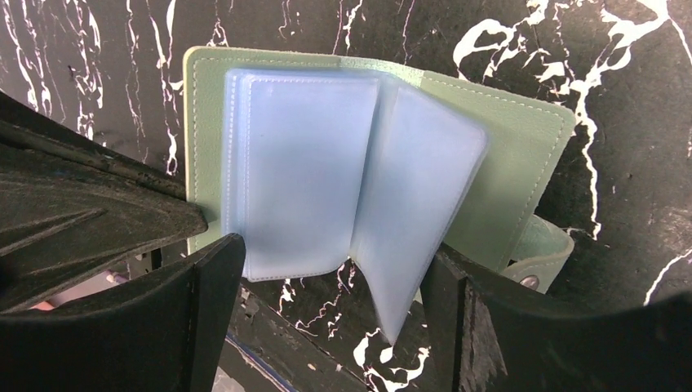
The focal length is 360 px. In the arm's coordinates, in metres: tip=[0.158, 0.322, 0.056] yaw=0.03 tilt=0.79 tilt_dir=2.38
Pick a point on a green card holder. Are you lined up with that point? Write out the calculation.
Green card holder: pixel (523, 155)
Spot straight below the gripper: (340, 233)
Gap right in the picture ≈ 0.067 m
Gap up in the picture ≈ 0.044 m
Picture right, in the arm's axes = (cos(yaw), sin(yaw)) = (cos(0.03), sin(0.03)) = (1.000, 0.030)
Picture up, in the arm's axes = (-sin(yaw), cos(yaw)) = (-0.030, 1.000)
Move = gap right × picture right + gap up × picture up = 0.067 × (1.000, 0.030) + 0.044 × (-0.030, 1.000) = (0.066, 0.046) m
New position = tip + move = (0.158, 0.322) + (0.066, 0.046) = (0.224, 0.368) m
Distance to move = √(0.066² + 0.046²) = 0.080 m
Lined up (within 0.02 m)? 0.080 ≥ 0.02, so no
